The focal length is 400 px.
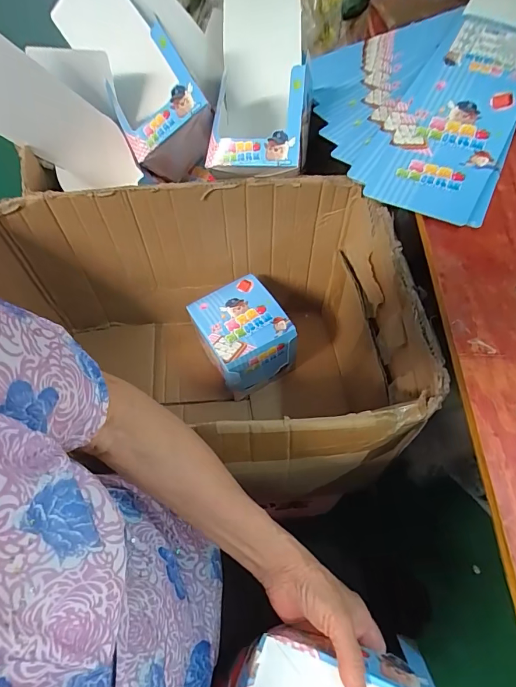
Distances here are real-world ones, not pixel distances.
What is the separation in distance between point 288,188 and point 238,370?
12.35 inches

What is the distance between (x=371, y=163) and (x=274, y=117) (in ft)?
1.154

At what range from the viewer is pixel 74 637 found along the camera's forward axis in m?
0.214

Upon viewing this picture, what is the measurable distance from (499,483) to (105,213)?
2.201ft

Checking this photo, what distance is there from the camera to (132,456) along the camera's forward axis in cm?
32.0

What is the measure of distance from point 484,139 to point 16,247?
2.475 feet

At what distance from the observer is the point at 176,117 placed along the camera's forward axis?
2.153ft

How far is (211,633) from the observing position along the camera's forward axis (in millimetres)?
377

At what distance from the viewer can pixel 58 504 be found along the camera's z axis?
22.9cm

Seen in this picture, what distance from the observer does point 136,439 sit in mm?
320

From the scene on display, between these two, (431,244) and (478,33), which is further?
(478,33)

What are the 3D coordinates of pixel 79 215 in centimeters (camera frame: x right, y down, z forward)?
(-30.0, -21.2, 68.6)

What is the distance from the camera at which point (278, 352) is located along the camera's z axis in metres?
0.741

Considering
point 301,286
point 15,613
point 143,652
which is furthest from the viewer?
point 301,286

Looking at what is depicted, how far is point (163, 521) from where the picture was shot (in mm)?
402

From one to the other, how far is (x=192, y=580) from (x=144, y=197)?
56.8cm

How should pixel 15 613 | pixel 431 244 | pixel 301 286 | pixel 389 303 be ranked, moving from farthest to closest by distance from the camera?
pixel 301 286, pixel 389 303, pixel 431 244, pixel 15 613

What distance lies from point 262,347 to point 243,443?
0.947 ft

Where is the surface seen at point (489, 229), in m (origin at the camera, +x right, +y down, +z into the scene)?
(0.293, -0.142, 0.538)

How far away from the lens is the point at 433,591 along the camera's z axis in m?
0.921

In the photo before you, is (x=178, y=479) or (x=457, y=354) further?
(x=457, y=354)

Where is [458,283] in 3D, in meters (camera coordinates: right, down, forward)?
(0.235, -0.069, 0.491)

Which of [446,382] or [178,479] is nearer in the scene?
[178,479]
